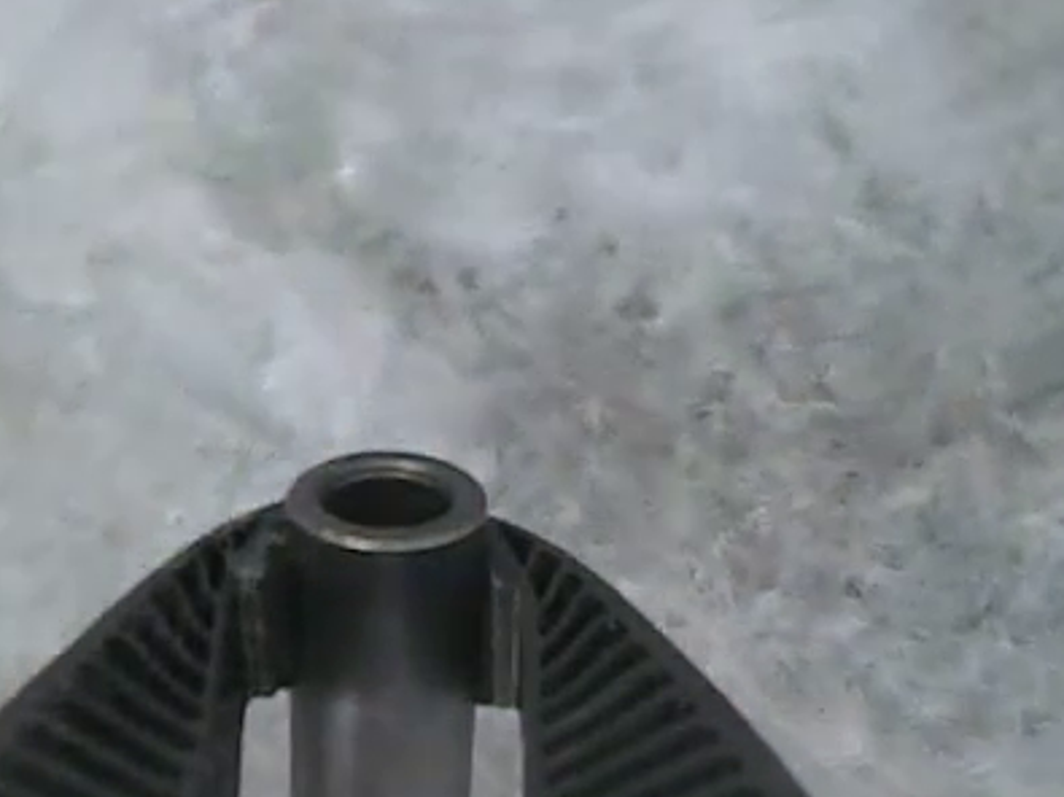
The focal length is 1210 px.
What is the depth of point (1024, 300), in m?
0.17
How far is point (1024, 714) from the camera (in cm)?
18.9
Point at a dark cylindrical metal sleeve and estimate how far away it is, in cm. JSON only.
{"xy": [408, 731], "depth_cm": 11.8}
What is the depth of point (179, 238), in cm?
16.2
